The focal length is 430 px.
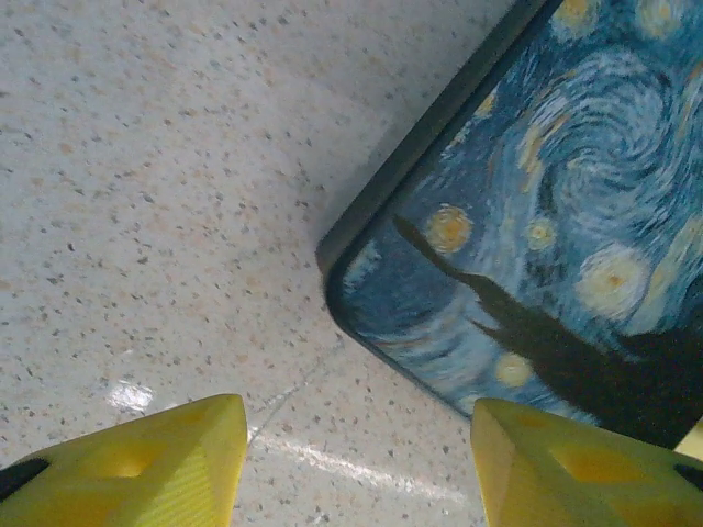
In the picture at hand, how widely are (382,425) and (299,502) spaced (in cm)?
5.5

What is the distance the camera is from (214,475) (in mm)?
76

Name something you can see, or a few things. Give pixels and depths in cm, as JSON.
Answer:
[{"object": "starry-night tin", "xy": [549, 220], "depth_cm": 12.3}]

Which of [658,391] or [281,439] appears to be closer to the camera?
[658,391]

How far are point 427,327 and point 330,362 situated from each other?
8.6 centimetres

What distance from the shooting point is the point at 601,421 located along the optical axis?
0.14m

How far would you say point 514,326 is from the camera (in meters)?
0.13

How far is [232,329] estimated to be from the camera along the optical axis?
7.42 inches

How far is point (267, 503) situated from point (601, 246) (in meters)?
0.18

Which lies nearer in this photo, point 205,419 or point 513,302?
point 205,419

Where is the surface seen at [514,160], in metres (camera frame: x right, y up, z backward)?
(0.045, 0.028, -0.119)

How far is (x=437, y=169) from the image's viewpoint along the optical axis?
11.6 centimetres

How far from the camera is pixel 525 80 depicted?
0.380ft

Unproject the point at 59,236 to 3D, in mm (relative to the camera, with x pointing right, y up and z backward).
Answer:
(-120, 11, -173)

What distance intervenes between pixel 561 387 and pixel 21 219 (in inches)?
8.26

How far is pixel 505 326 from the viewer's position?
0.13 m

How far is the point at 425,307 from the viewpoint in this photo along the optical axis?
0.12m
